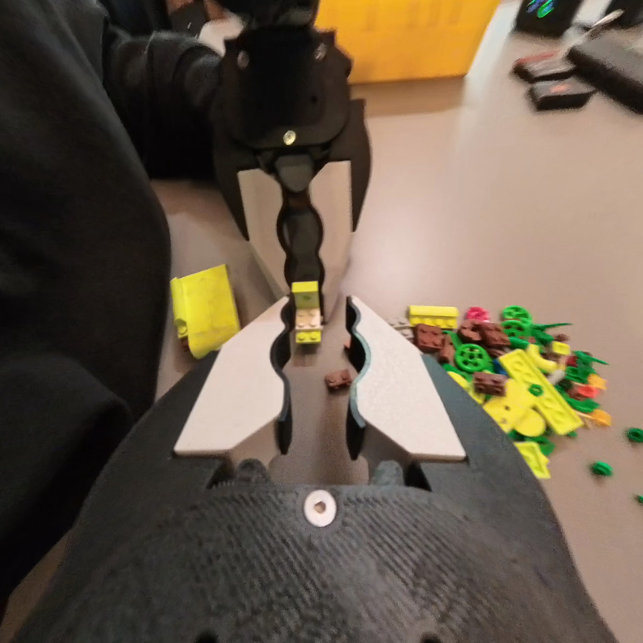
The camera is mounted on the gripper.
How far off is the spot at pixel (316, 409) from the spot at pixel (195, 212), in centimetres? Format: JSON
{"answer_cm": 21.7}

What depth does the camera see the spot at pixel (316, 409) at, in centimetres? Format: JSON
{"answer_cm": 17.1}

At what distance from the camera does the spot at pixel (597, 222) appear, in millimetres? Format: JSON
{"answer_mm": 230}

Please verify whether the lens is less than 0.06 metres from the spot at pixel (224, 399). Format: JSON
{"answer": false}

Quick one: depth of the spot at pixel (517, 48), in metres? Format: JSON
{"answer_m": 0.383}

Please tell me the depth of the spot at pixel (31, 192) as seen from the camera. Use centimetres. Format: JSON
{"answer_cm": 14.3}

